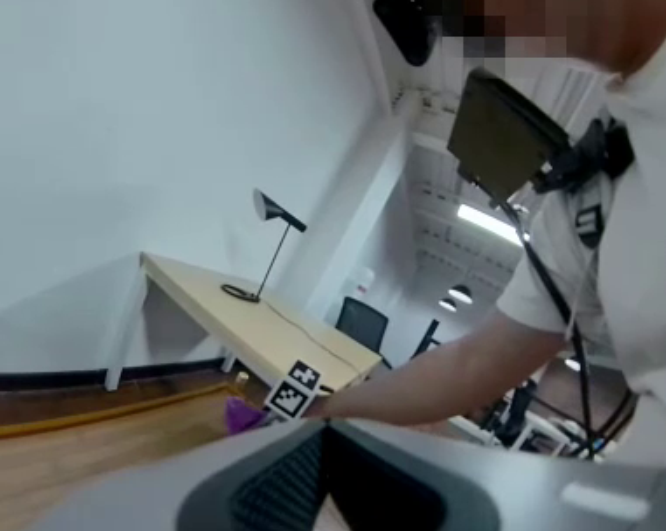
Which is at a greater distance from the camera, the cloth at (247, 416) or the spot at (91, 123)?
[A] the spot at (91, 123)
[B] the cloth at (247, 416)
A
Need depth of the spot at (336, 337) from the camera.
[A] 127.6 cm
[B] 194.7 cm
A
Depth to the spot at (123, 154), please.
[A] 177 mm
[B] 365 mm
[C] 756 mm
C
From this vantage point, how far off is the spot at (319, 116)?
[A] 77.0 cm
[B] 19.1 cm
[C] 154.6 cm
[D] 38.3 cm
C
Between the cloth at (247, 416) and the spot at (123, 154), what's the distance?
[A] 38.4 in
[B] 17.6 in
A
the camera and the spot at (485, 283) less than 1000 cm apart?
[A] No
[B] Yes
B
